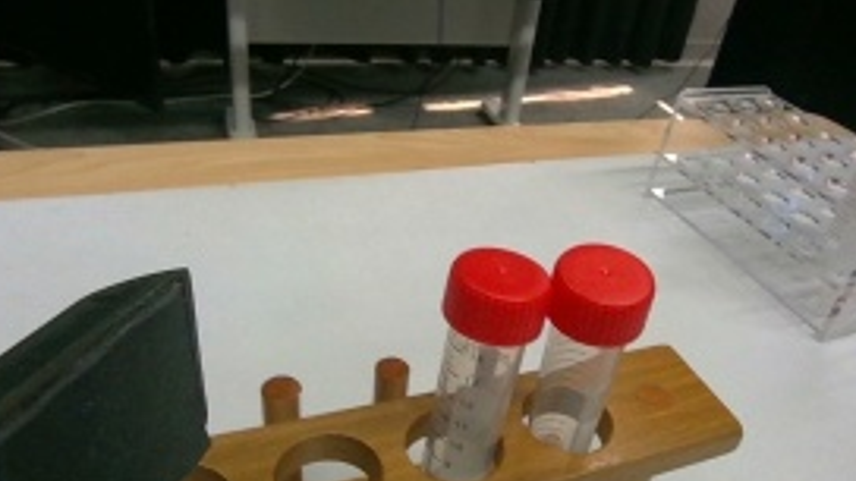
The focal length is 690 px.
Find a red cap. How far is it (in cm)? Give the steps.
Pixel: (498, 290)
Edge pixels: (449, 287), (545, 306)
Size in the image = √((545 - 449)² + (306 - 287)²) = 98 px
Real size ≈ 1.9 cm
Distance from the camera = focal length · real size / size in the image = 690 · 1.9 / 98 = 13.4 cm
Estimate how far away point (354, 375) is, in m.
0.29
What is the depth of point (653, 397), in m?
0.18
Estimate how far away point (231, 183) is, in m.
0.43
